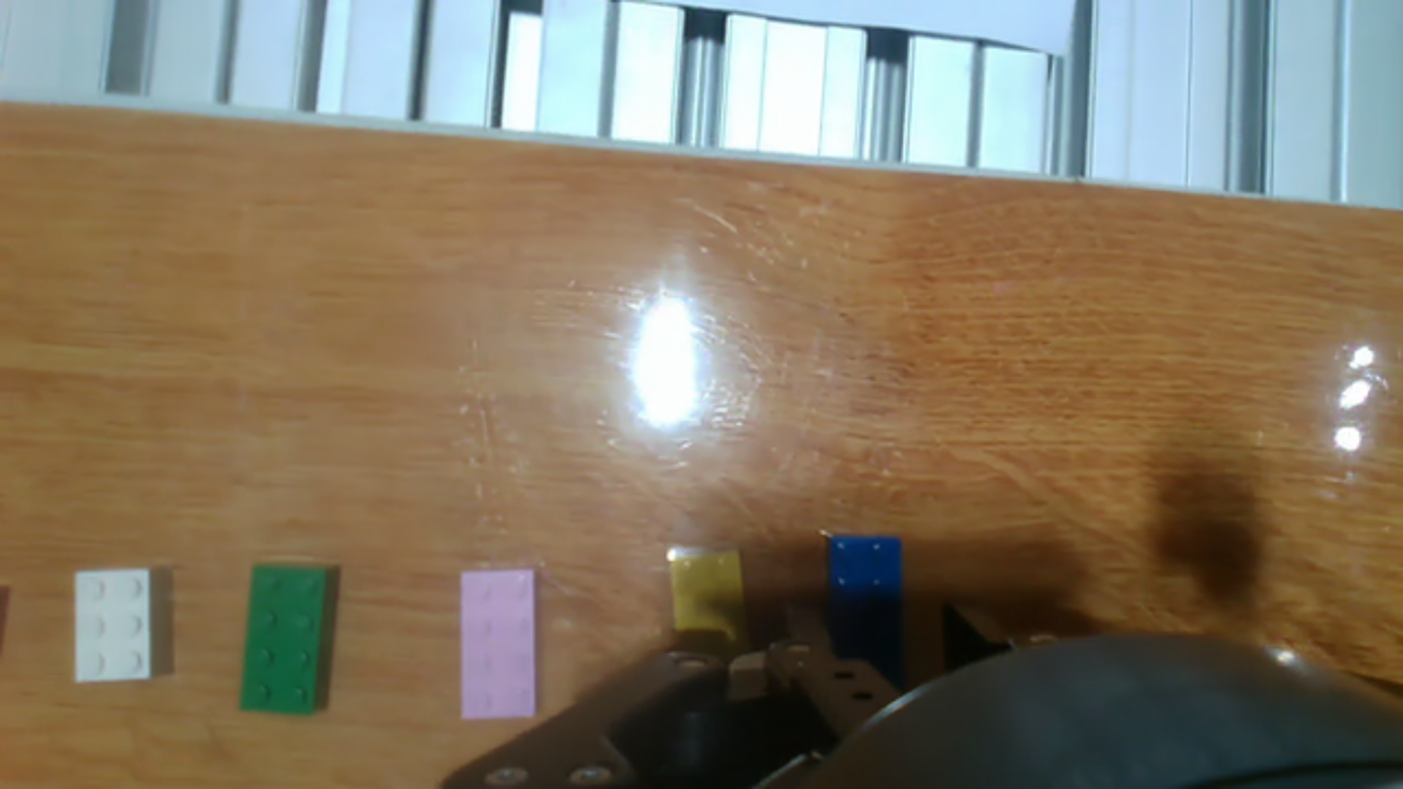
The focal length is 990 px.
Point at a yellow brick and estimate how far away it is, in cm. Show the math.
Position in the image: (702, 590)
Edges: (705, 551), (705, 630)
Size in the image = 630 − 551 = 79 px
Real size ≈ 1.8 cm
Depth = focal length × real size ÷ size in the image = 990 × 1.8 ÷ 79 = 22.6 cm
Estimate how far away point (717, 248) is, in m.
0.24
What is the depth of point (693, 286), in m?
0.24
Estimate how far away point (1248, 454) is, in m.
0.24
